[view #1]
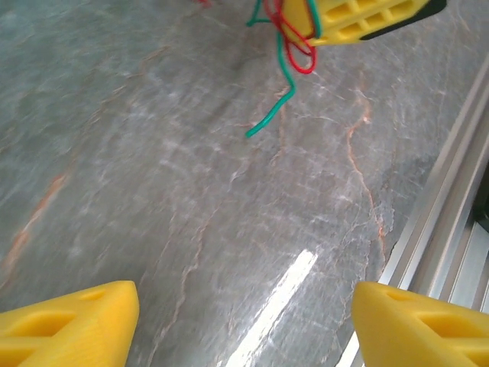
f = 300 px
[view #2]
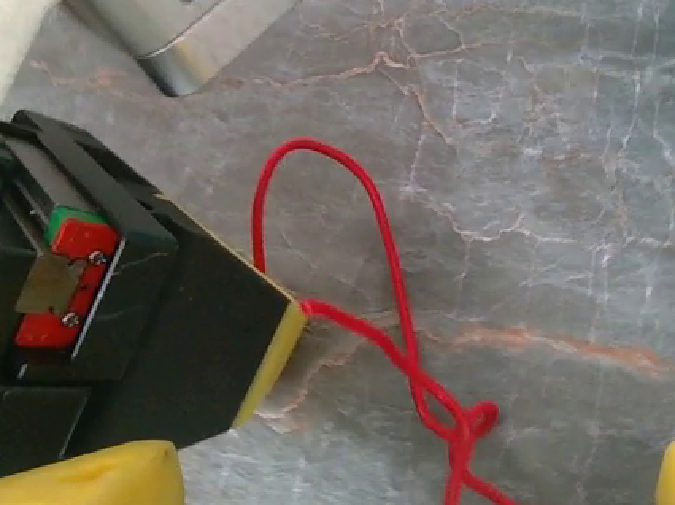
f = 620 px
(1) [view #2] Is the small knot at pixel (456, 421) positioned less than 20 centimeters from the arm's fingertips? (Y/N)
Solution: Y
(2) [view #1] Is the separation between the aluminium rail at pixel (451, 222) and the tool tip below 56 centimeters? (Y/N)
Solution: Y
